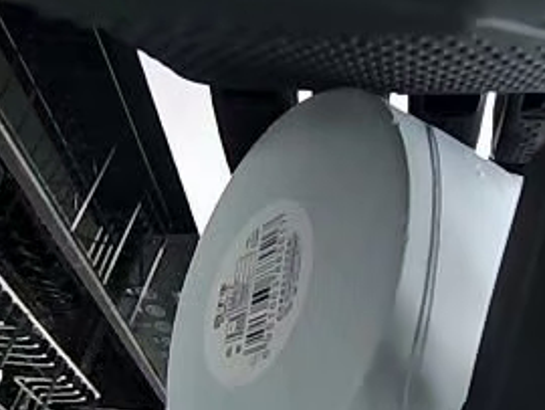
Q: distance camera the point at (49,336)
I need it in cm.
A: Around 60.8 centimetres
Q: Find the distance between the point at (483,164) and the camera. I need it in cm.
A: Around 8.9 centimetres
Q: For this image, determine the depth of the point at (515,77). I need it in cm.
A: Around 8.1 centimetres
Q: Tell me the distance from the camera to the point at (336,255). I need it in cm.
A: Around 8.4 centimetres
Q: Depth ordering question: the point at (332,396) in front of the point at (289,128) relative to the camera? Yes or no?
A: Yes
